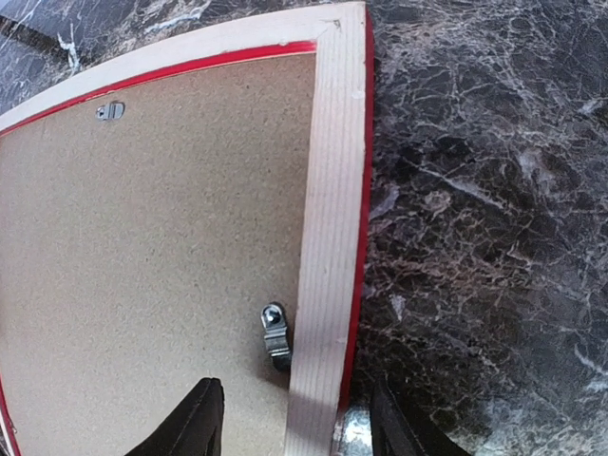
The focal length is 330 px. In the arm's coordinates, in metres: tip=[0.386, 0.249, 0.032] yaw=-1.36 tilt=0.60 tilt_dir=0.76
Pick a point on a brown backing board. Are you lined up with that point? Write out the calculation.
Brown backing board: at (150, 223)
Where the gripper would land if it went straight down: (299, 390)
Offset right in the image ≈ -0.070 m
Offset up in the image ≈ 0.057 m
Image right, in the arm's axes = (cos(yaw), sin(yaw)) = (cos(-1.36), sin(-1.36)) = (0.209, -0.978)
Image up, in the arm's axes = (-sin(yaw), cos(yaw)) = (0.978, 0.209)
Move = offset right × image right + offset up × image up = -0.070 × (0.209, -0.978) + 0.057 × (0.978, 0.209) = (0.041, 0.080) m
Target = tip + move = (0.386, 0.249) + (0.041, 0.080) = (0.427, 0.329) m
Length of the move = √(0.041² + 0.080²) = 0.090 m
Lined up (within 0.02 m)? 0.090 ≥ 0.02, so no
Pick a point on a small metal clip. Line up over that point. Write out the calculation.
Small metal clip: at (112, 109)
Where the gripper would land if it went straight down: (299, 390)
Offset right in the image ≈ -0.105 m
Offset up in the image ≈ 0.118 m
Image right, in the arm's axes = (cos(yaw), sin(yaw)) = (cos(-1.36), sin(-1.36)) = (0.209, -0.978)
Image up, in the arm's axes = (-sin(yaw), cos(yaw)) = (0.978, 0.209)
Move = offset right × image right + offset up × image up = -0.105 × (0.209, -0.978) + 0.118 × (0.978, 0.209) = (0.093, 0.127) m
Target = tip + move = (0.386, 0.249) + (0.093, 0.127) = (0.479, 0.376) m
Length of the move = √(0.093² + 0.127²) = 0.157 m
Lined up to begin with (within 0.02 m)? 0.157 ≥ 0.02, so no
